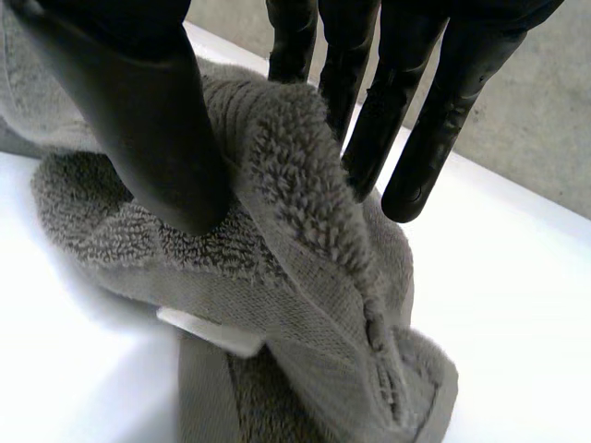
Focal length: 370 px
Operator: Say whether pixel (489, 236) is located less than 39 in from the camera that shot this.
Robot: Yes.
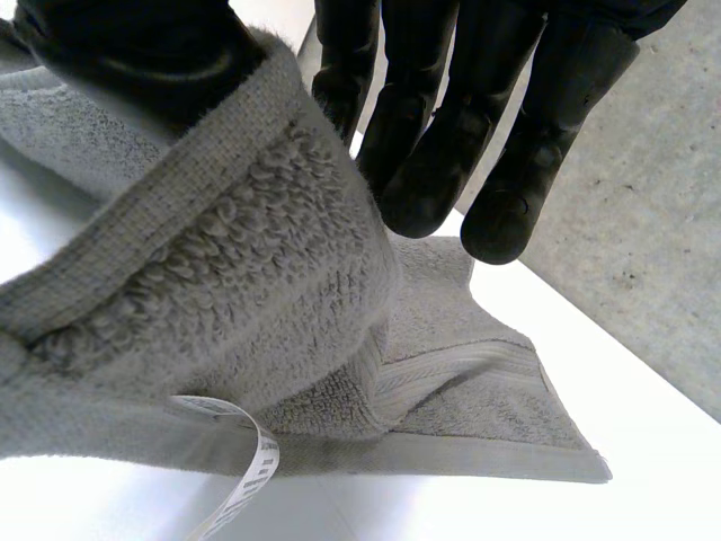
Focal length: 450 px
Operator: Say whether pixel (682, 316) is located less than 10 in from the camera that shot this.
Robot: No.
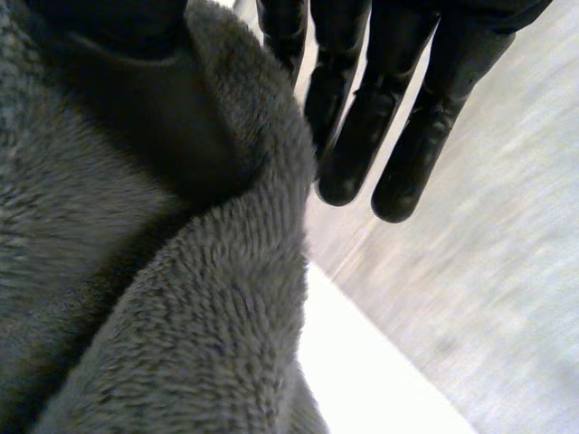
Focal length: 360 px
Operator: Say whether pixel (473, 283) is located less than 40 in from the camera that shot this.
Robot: Yes.
